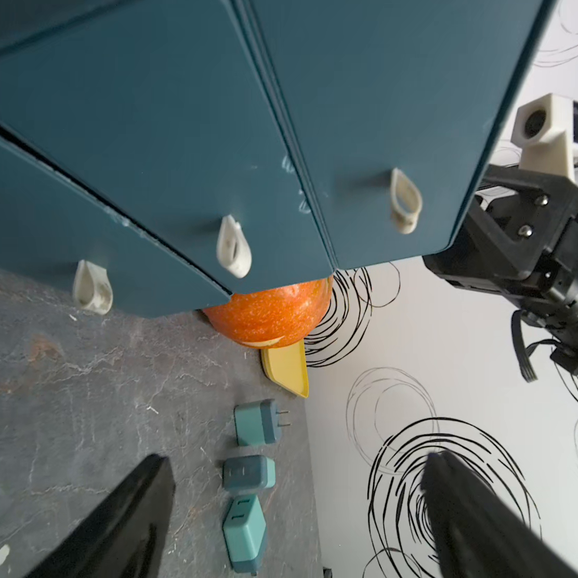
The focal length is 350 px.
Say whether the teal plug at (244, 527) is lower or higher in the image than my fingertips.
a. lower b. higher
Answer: a. lower
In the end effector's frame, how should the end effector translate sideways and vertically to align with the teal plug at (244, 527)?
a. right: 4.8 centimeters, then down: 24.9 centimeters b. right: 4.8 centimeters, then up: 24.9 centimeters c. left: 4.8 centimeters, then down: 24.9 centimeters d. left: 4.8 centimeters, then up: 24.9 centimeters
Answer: c. left: 4.8 centimeters, then down: 24.9 centimeters
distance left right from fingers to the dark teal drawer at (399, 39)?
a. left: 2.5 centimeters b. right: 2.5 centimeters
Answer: b. right: 2.5 centimeters
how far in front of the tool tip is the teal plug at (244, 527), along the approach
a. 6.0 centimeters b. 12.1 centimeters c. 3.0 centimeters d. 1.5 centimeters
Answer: b. 12.1 centimeters
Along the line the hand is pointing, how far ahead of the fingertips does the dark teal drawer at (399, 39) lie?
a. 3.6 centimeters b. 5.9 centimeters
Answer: a. 3.6 centimeters
